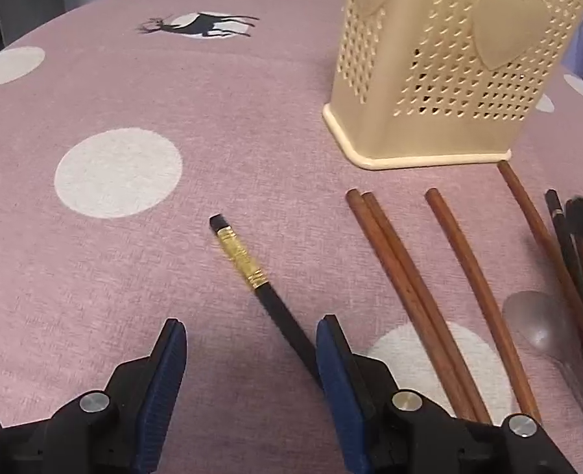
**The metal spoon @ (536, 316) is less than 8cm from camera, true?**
Nope.

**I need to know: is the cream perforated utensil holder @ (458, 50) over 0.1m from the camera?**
Yep.

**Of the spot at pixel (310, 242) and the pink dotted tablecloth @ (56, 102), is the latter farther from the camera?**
Yep.

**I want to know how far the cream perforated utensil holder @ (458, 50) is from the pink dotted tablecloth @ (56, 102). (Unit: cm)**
25.0cm.

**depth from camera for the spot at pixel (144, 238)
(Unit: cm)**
17.0cm.

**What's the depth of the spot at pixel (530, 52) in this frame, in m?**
0.177m.

